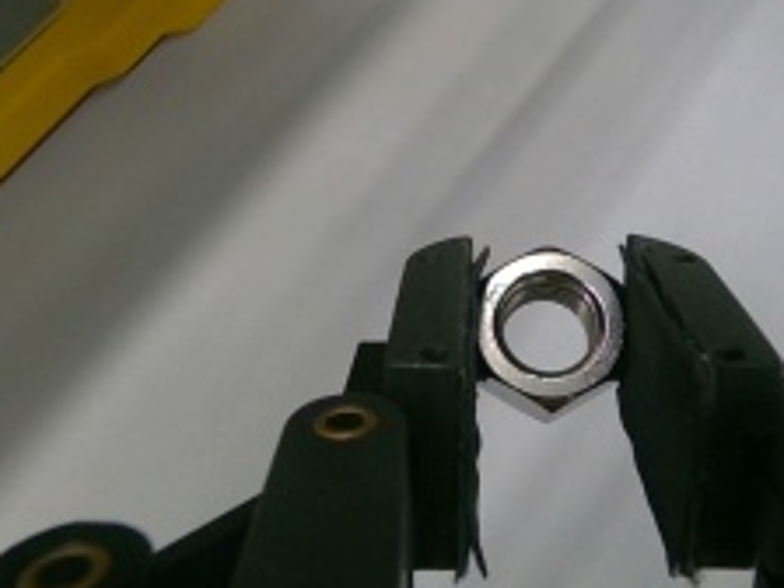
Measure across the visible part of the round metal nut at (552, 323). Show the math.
Physical size ≈ 1.7 cm
Edge pixels: (486, 364), (609, 290)
Size in pixels = √((609 - 486)² + (364 - 290)²) = 144 px
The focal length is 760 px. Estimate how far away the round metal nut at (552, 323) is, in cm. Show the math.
Depth = focal length × physical size / size in pixels = 760 × 1.7 / 144 = 9.0 cm
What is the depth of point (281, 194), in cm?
20.7
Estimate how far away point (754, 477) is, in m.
0.071
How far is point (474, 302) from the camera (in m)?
0.090
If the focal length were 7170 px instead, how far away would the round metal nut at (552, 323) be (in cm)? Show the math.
Depth = focal length × physical size / size in pixels = 7170 × 1.7 / 144 = 84.6 cm
